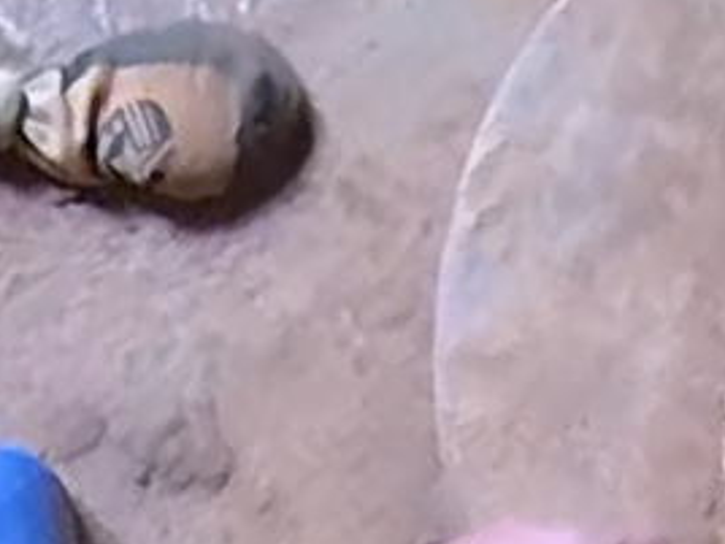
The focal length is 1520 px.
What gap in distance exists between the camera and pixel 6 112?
78.9cm

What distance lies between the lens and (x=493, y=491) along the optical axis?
494 millimetres

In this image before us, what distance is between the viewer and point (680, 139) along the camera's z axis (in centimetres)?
51.7

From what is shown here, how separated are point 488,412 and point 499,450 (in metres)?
0.013

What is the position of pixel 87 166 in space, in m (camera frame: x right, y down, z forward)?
(-0.142, -0.055, 0.795)

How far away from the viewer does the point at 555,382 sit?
501 mm

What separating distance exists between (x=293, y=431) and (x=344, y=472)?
3.3cm

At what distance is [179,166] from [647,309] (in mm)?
344

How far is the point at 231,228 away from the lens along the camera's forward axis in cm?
80.8

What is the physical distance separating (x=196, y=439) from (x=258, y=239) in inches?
4.24

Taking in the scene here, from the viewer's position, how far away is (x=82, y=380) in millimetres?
790

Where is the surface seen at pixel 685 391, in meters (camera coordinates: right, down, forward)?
(0.106, 0.039, 0.499)

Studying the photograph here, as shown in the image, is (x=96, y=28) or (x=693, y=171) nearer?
(x=693, y=171)

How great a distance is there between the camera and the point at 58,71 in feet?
2.636

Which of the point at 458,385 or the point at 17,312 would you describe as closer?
the point at 458,385

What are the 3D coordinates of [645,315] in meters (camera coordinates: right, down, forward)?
(0.094, 0.015, 0.503)

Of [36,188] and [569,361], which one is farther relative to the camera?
[36,188]

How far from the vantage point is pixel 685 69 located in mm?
523

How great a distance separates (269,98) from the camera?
0.789 m

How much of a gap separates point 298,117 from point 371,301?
0.342ft

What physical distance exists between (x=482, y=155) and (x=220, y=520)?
1.081 ft
